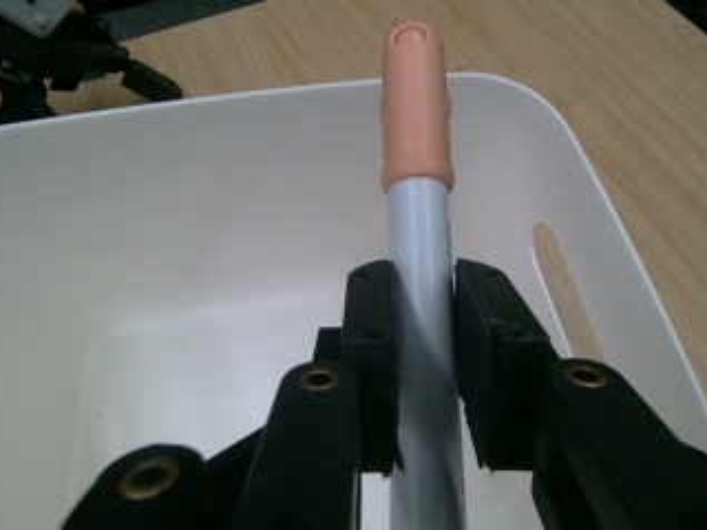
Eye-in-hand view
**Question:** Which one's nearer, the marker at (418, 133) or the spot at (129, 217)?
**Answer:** The marker at (418, 133), it seems.

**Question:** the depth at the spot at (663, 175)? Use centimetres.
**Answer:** That's 33.7 cm.

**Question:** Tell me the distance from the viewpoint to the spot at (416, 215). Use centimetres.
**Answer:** I'd say 10.1 cm.

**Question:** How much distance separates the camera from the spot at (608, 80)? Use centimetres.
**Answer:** I'd estimate 38.5 cm.

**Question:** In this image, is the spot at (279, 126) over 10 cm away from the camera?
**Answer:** Yes.

